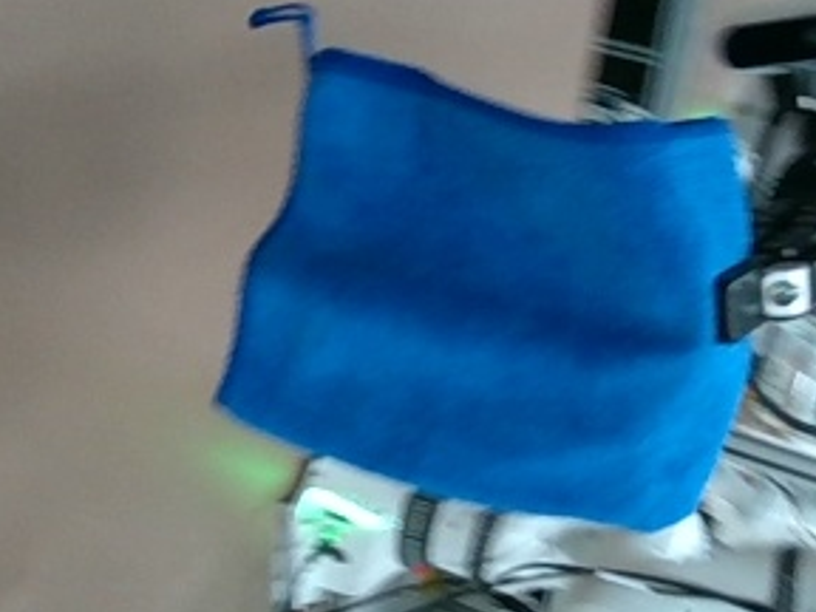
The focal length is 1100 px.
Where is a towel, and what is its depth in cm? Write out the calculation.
Pixel: (483, 304)
Endpoints: (257, 249), (716, 334)
Size in the image = √((716 − 257)² + (334 − 249)²) = 467 px
Physical size ≈ 18.0 cm
Distance from the camera = focal length × physical size / size in the image = 1100 × 18.0 / 467 = 42.4 cm
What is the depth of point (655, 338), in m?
0.411
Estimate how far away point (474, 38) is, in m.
1.261
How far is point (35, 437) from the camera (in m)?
0.745
